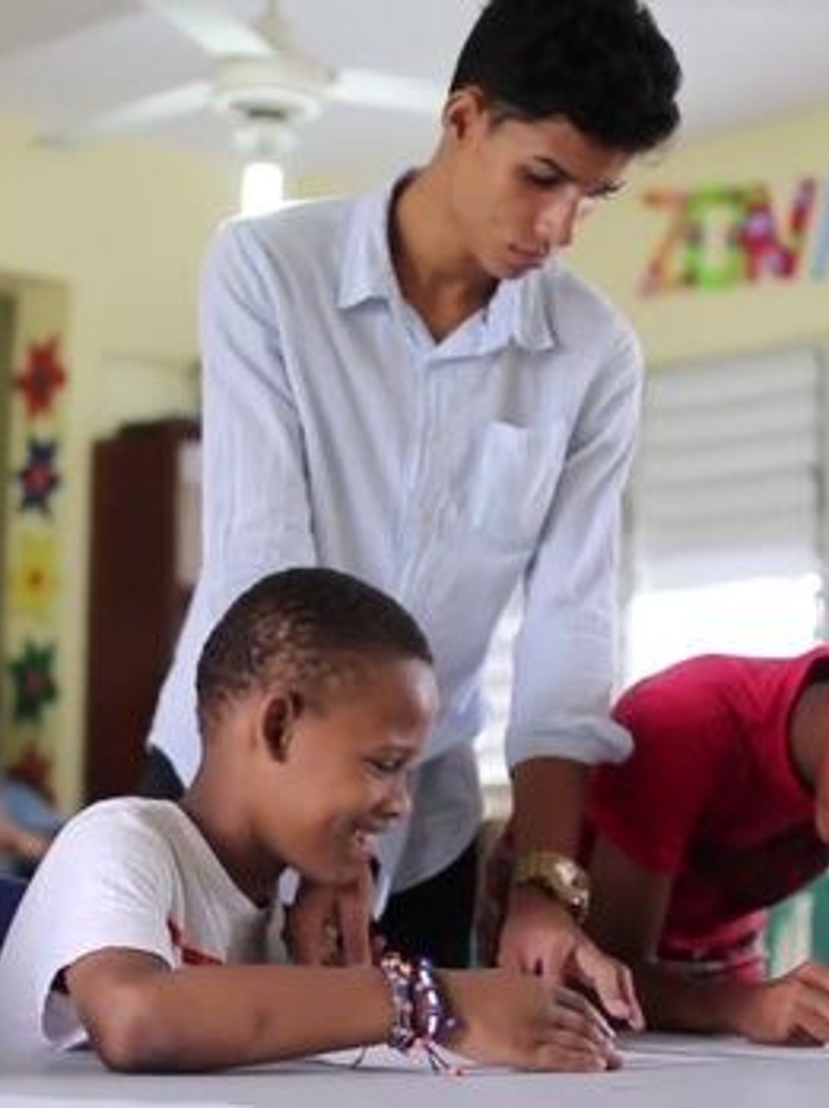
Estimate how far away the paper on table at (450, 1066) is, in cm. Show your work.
Edge pixels: (311, 1058), (693, 1066)
True size ≈ 21.3 cm
Apparent size = √((693 - 311)² + (1066 - 1058)²) = 382 px
Focal length ≈ 2560 px
Distance from the camera = focal length × true size / apparent size = 2560 × 21.3 / 382 = 142.7 cm
